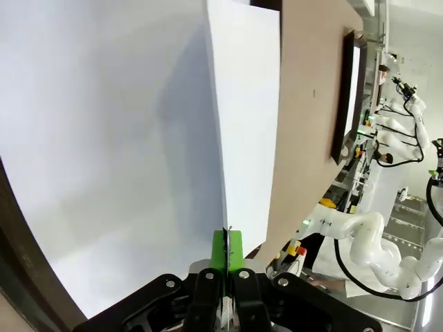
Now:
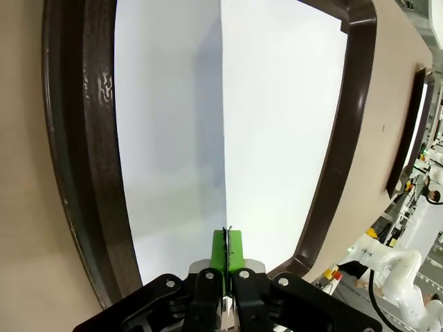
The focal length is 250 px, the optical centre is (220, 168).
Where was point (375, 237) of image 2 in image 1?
[333, 207]
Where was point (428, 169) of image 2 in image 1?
[375, 133]
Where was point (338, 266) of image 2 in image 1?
[300, 241]
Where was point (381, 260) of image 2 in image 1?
[342, 228]
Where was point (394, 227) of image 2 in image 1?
[352, 195]
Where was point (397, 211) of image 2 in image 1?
[351, 179]
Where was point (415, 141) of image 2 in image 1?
[355, 106]
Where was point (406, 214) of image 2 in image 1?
[361, 179]
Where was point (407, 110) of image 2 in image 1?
[340, 74]
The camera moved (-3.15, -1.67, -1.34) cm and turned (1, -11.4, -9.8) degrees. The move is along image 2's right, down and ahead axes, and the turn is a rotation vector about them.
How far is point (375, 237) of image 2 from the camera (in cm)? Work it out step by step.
Same point in image 1: (333, 207)
Lens distortion: too large to triangulate
Depth ≈ 220.6 cm
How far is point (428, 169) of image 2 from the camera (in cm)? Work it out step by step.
Same point in image 1: (375, 133)
Lens distortion: too large to triangulate
Depth ≈ 191.8 cm
